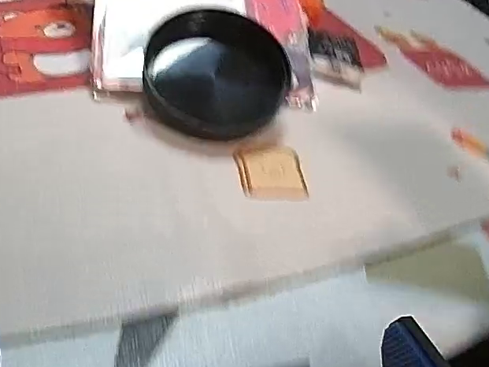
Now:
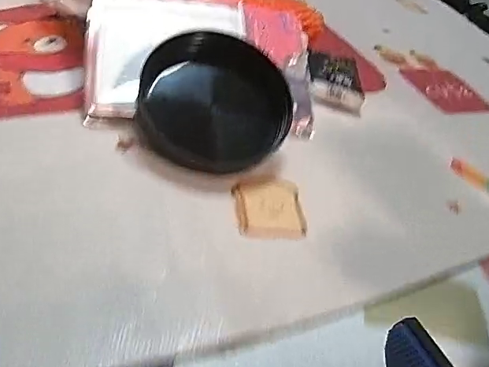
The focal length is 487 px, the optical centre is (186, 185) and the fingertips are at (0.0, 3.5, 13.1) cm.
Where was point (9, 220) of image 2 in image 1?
[21, 185]
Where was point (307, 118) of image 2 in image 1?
[308, 90]
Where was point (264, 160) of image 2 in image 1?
[265, 127]
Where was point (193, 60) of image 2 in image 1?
[195, 36]
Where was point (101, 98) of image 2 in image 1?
[108, 74]
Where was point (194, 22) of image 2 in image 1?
[196, 0]
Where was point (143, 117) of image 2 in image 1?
[149, 89]
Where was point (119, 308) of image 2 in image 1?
[124, 262]
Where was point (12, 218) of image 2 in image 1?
[24, 183]
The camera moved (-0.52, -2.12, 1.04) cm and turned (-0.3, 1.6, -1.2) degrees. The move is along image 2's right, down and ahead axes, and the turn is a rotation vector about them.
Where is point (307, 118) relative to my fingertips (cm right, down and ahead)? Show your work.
Same point in image 1: (308, 90)
Lens distortion: small
With the camera's turn undone = (308, 90) rotated by (0.3, -1.6, 1.2) degrees = (296, 90)
Shift in y = 90 - 118 = -28 px
Pixels from centre = 90 - 185 = -95 px
Depth = (focal length * move down - pixels from centre * move ahead) / shift = (487 * (-2.12) - (-95) * 1.04) / (-28) = (-1032.44 - (-98.8)) / (-28) = -933.64 / (-28) = 33.3 cm
Right of the camera: about 8.5 cm
Down from the camera: about -4.7 cm
From the fingertips = (right, down, depth) - fingertips = (8.5, -4.7, 33.3) - (0.0, 3.5, 13.1) = (8.5, -8.2, 20.2) cm
Between the fingers? no
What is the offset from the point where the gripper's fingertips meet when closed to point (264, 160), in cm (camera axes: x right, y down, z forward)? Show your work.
Same point in image 1: (265, 127)
Lens distortion: small
With the camera's turn undone = (265, 127) rotated by (0.3, -1.6, 1.2) degrees = (252, 126)
Shift in y = 126 - 160 = -34 px
Pixels from centre = 126 - 185 = -59 px
Depth = (focal length * move down - pixels from centre * move ahead) / shift = (487 * (-2.12) - (-59) * 1.04) / (-34) = (-1032.44 - (-61.36)) / (-34) = -971.08 / (-34) = 28.6 cm
Right of the camera = (x - centre x) * depth / focal length = (264 - 186) * 28.6 / 487 = 4.6 cm
Down from the camera = (y - centre y) * depth / focal length = (160 - 185) * 28.6 / 487 = -1.5 cm
From the fingertips = (right, down, depth) - fingertips = (4.6, -1.5, 28.6) - (0.0, 3.5, 13.1) = (4.6, -5.0, 15.5) cm
Between the fingers? no
